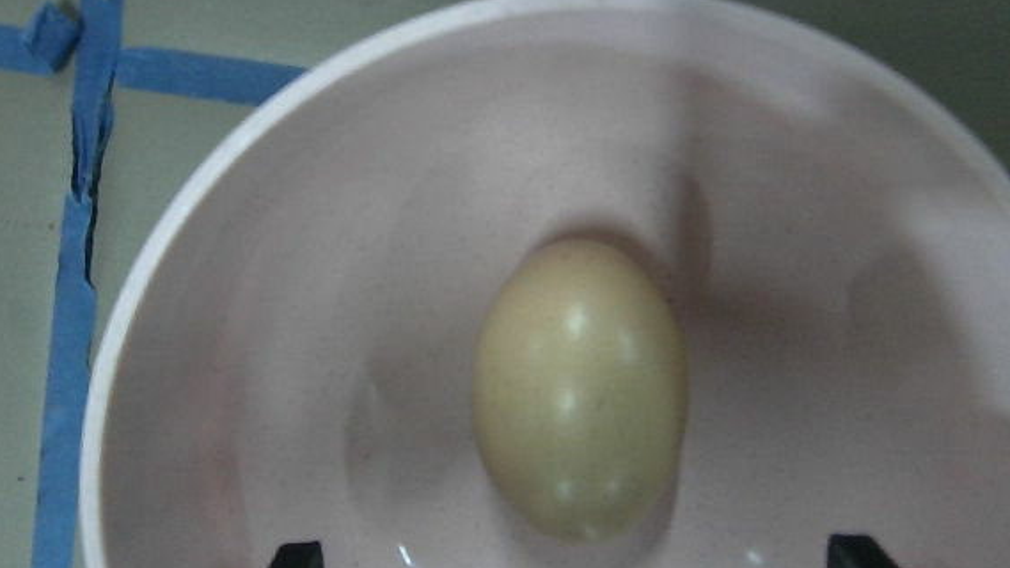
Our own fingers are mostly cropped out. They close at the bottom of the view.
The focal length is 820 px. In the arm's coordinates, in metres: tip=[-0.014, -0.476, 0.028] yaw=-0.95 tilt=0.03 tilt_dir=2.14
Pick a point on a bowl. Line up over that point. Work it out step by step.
Bowl: at (164, 354)
Where the gripper would land: (563, 501)
Error right in the image: about -0.064 m
Error up in the image: about 0.048 m
Image right, in the arm's axes = (cos(yaw), sin(yaw)) = (cos(-0.95), sin(-0.95)) = (0.582, -0.813)
Image up, in the arm's axes = (-sin(yaw), cos(yaw)) = (0.813, 0.582)
Move = error right * image right + error up * image up = -0.064 * (0.582, -0.813) + 0.048 * (0.813, 0.582) = (0.002, 0.080) m
New position = tip + move = (-0.014, -0.476) + (0.002, 0.080) = (-0.012, -0.396) m
Distance to move = sqrt(0.002^2 + 0.080^2) = 0.080 m
Lined up before the move (within 0.02 m)? 0.080 >= 0.02, so no
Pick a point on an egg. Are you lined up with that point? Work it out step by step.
Egg: at (581, 387)
Where the gripper would land: (563, 501)
Error right in the image: about 0.002 m
Error up in the image: about 0.035 m
Image right, in the arm's axes = (cos(yaw), sin(yaw)) = (cos(-0.95), sin(-0.95)) = (0.582, -0.813)
Image up, in the arm's axes = (-sin(yaw), cos(yaw)) = (0.813, 0.582)
Move = error right * image right + error up * image up = 0.002 * (0.582, -0.813) + 0.035 * (0.813, 0.582) = (0.030, 0.019) m
New position = tip + move = (-0.014, -0.476) + (0.030, 0.019) = (0.016, -0.457) m
Distance to move = sqrt(0.030^2 + 0.019^2) = 0.036 m
Lined up (within 0.02 m)? 0.036 >= 0.02, so no
